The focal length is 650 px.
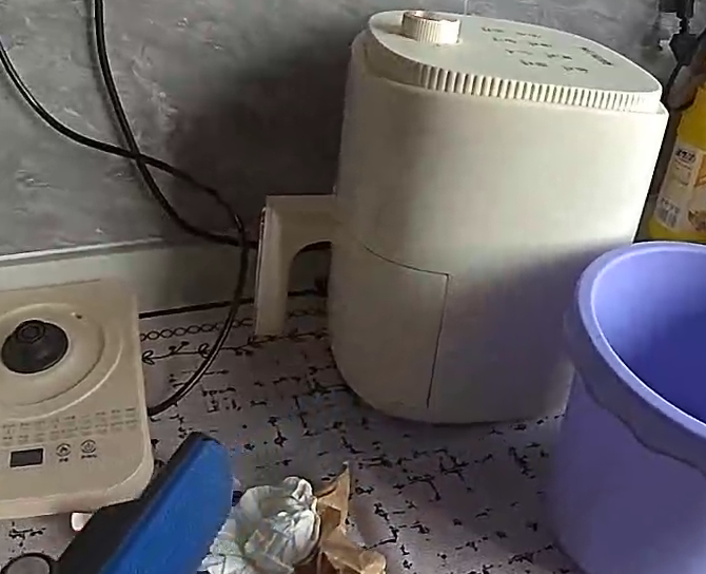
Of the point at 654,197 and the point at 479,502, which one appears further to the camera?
the point at 654,197

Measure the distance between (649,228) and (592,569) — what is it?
47.9 centimetres

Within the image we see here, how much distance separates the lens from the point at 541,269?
387 mm

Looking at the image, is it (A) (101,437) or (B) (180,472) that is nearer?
(B) (180,472)

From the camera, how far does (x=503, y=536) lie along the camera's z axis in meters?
0.39

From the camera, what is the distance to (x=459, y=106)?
0.33m

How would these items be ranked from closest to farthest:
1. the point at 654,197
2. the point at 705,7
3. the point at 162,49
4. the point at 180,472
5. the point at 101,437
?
the point at 180,472, the point at 101,437, the point at 162,49, the point at 705,7, the point at 654,197

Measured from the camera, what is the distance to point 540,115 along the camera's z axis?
0.33 meters

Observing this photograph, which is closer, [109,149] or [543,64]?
[543,64]

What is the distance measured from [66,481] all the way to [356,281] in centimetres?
23.2

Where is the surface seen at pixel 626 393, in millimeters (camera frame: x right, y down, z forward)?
(118, 48, 265)

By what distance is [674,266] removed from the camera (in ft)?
1.24

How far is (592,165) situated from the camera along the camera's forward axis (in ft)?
1.16

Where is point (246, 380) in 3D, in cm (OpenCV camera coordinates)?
(-8.4, 7.1, 49.6)

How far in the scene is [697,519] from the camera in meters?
0.27

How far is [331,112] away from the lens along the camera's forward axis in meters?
0.54

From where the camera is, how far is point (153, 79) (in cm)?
47.9

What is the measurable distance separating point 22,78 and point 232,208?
216mm

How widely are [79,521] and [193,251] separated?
271 millimetres

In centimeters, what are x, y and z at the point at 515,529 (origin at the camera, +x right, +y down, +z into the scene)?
(10.0, 15.8, 39.1)

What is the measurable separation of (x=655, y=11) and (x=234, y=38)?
0.43 meters

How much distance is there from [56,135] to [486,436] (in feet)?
1.33

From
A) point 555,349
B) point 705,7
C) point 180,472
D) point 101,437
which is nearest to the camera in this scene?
point 180,472
